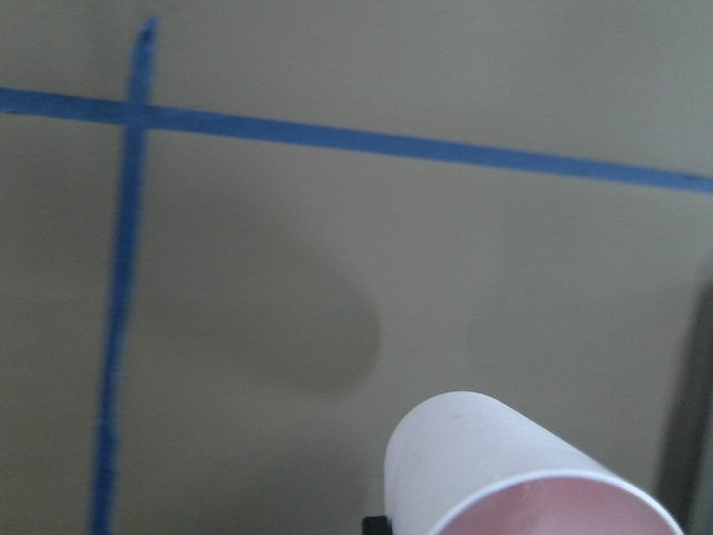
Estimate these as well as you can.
<question>So how far away from us is the spot at pixel column 368, row 320 in this picture, in inches?</question>
<answer>10 in.</answer>
<question>Estimate how far from the lens the spot at pixel column 548, row 301 is. (Unit: inches)</question>
<answer>11 in.</answer>
<question>What's the depth of the spot at pixel column 568, row 326 in this frame, in inches?</question>
<answer>11 in.</answer>
<question>Estimate the true distance between the spot at pixel column 568, row 326 and the spot at pixel column 413, row 366. (Unit: inches)</question>
<answer>4 in.</answer>
<question>what is distance of the spot at pixel column 72, row 464 to the camera
(Unit: inches)</question>
<answer>9 in.</answer>
<question>What depth would a depth sensor at the camera report for the spot at pixel column 521, row 93, in inches?</question>
<answer>11 in.</answer>
<question>How far does the camera sit from the spot at pixel column 496, row 253, in inches?</question>
<answer>11 in.</answer>
